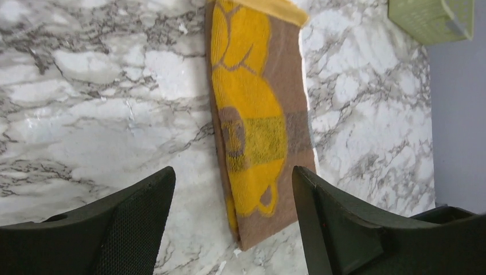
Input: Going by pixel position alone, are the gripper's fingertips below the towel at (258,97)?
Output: Yes.
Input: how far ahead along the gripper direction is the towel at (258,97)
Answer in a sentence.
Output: The fingertips would come level with the towel at (258,97) after a forward move of 0.112 meters.
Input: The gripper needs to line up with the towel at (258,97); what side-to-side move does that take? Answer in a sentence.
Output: Relative to the jaws, the side-to-side position of the towel at (258,97) is 0.022 meters to the right.
